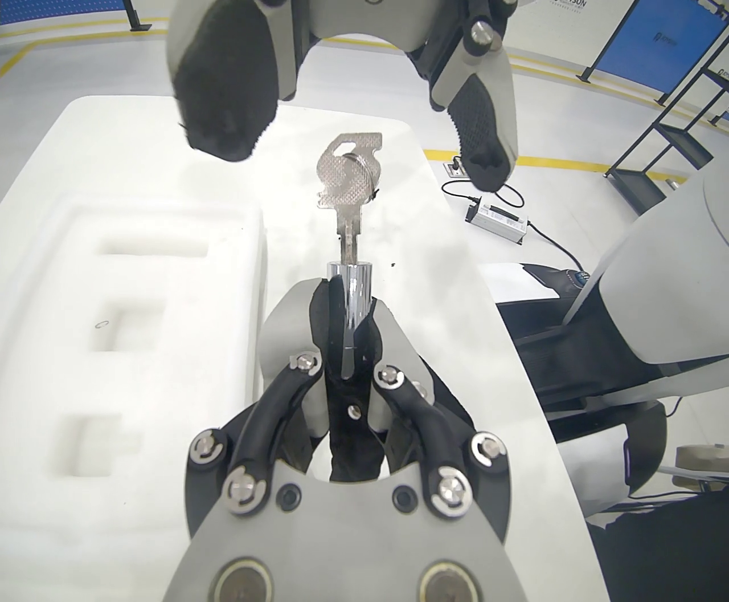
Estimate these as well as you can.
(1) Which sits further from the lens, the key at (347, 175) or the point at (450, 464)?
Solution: the key at (347, 175)
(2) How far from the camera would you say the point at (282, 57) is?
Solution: 8.5 centimeters
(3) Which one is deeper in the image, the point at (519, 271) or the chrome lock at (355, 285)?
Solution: the point at (519, 271)
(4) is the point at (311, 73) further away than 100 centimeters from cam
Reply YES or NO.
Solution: YES
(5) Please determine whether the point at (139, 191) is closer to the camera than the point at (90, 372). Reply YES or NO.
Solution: NO
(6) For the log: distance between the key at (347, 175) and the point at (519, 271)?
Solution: 78.1 centimeters
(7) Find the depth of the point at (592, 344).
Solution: 57.8 centimeters
